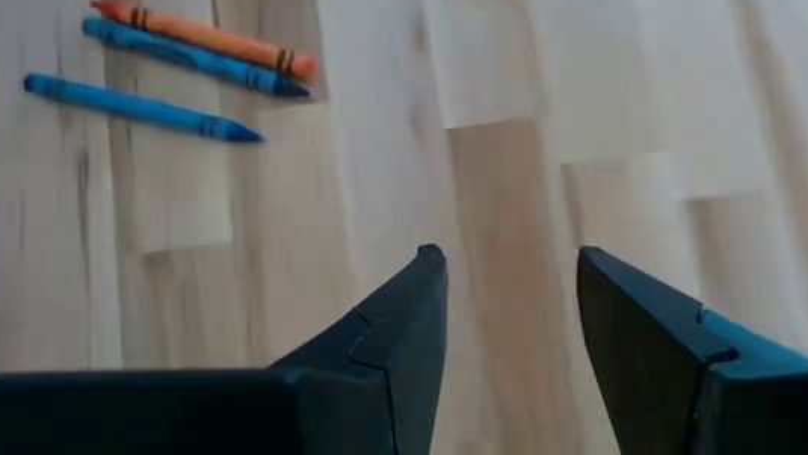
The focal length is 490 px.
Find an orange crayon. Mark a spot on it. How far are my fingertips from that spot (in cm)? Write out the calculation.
Where the fingertips would meet: pixel (520, 266), depth ≈ 10.9 cm
Orange crayon: pixel (257, 52), depth ≈ 19.4 cm
Forward = object depth − fingertip depth = 19.4 − 10.9 = 8.5 cm
Right of the fingertips ≈ -9.6 cm
Down from the fingertips ≈ -7.0 cm
Distance = √(forward² + right² + down²) = √(8.5² + (-9.6)² + (-7.0)²) = 14.6 cm
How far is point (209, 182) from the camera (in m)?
0.19
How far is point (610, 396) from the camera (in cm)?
8.7
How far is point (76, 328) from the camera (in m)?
0.18
